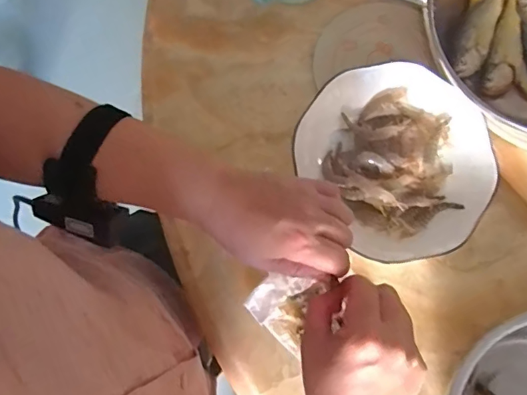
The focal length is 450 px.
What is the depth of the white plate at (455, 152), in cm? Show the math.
Endpoints: (293, 162), (496, 162)
Actual span ~ 20.6 cm
Span in pixels = 496 - 293 = 203 px
Distance from the camera = focal length * actual span / span in pixels = 450 * 20.6 / 203 = 45.7 cm
